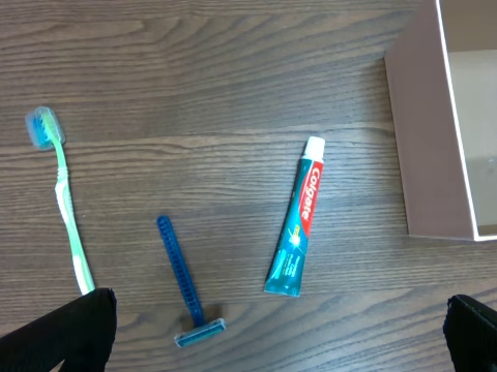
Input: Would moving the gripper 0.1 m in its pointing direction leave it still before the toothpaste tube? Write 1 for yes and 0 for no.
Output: 1
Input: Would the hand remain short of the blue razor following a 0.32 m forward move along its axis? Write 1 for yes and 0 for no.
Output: 0
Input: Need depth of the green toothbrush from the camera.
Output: about 0.301 m
